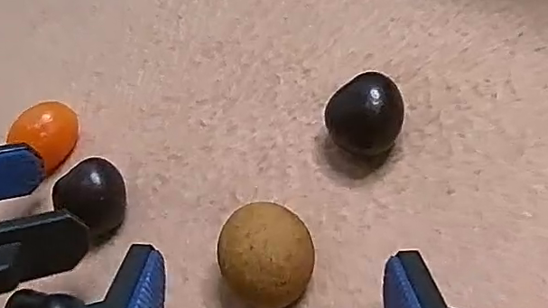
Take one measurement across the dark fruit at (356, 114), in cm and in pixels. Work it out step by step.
True size: about 2.2 cm
Endpoints: (328, 100), (399, 135)
Size in the image = sqrt((399 - 328)^2 + (135 - 100)^2) = 79 px
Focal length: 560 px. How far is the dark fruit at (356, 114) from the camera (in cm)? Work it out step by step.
Distance = focal length * true size / size in the image = 560 * 2.2 / 79 = 15.6 cm
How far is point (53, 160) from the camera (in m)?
0.19
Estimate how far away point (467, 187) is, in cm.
14.5
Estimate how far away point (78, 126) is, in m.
0.20
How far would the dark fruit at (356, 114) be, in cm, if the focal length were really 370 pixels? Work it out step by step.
Distance = focal length * true size / size in the image = 370 * 2.2 / 79 = 10.3 cm
